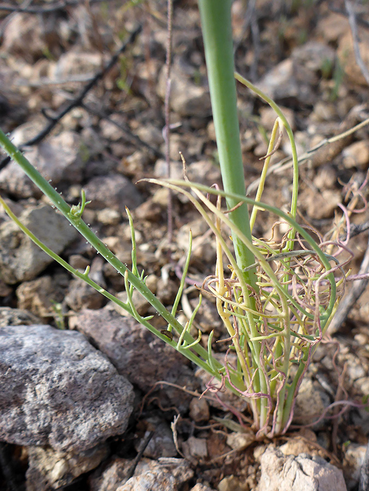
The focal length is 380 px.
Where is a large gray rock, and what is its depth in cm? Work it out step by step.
Pixel: (143, 364)
Edges: (82, 310), (190, 397)
Span in pixels = √((190 - 82)² + (397 - 310)²) = 139 px
Physical span ≈ 4.6 cm
Distance from the camera = focal length × physical span / span in pixels = 380 × 4.6 / 139 = 12.6 cm
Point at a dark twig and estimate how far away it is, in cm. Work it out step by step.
Pixel: (125, 130)
Edges: (82, 103), (164, 157)
Span in pixels = √((164 - 82)² + (157 - 103)²) = 98 px
Physical span ≈ 5.2 cm
Distance from the camera = focal length × physical span / span in pixels = 380 × 5.2 / 98 = 20.2 cm
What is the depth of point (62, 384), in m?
0.11
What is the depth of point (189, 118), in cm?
22.3
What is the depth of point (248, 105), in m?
0.22
